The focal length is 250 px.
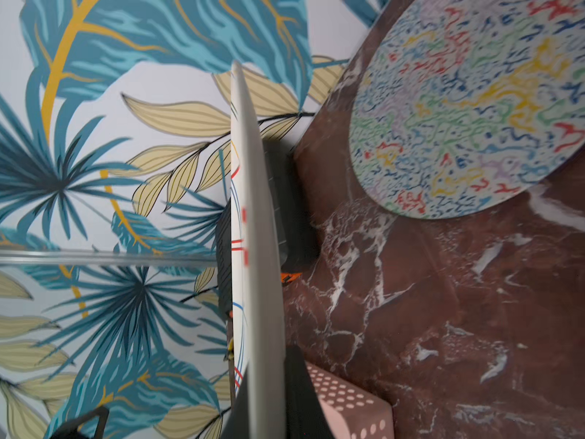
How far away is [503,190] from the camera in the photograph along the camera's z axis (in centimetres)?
22.5

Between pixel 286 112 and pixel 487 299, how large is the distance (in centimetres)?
43.1

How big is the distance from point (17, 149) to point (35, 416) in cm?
58.1

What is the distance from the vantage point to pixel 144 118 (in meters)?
0.453

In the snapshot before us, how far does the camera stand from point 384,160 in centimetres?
33.9

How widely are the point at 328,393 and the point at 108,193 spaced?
62.5 cm

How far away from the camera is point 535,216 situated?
216 millimetres

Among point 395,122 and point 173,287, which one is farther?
point 173,287

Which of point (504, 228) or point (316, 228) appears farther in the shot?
point (316, 228)

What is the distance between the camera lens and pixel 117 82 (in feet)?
1.292

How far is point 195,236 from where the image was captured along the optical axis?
0.812 meters

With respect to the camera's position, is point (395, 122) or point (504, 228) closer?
point (504, 228)

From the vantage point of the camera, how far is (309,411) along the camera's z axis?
6.4 cm

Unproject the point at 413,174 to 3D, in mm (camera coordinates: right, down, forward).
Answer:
(141, -50, 302)

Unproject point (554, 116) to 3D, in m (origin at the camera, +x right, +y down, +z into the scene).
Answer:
(0.202, -0.074, 0.206)

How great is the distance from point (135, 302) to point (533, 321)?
91.8cm

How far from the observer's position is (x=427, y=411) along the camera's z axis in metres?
0.268

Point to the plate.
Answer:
(256, 227)
